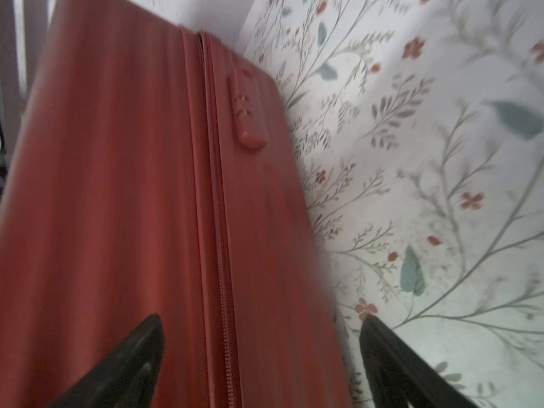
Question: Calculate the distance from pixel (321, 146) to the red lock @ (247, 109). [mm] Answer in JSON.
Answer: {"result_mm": 86}

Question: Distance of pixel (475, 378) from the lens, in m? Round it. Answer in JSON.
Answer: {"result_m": 0.14}

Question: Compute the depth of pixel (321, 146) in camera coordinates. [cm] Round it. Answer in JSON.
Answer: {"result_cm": 24}

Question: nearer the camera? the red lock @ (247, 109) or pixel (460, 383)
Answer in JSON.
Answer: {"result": "pixel (460, 383)"}

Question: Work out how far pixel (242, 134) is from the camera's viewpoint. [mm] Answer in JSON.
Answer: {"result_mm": 183}

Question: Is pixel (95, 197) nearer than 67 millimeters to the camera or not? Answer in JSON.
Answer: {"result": false}

